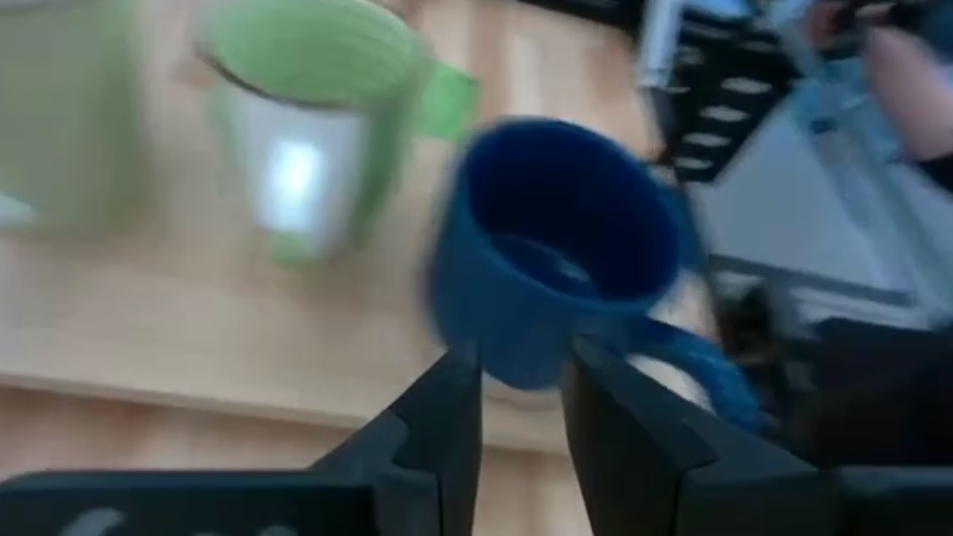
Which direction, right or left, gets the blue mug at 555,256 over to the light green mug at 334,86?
left
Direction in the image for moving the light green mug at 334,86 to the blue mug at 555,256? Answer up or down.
down
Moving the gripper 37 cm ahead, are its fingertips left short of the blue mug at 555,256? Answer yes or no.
no
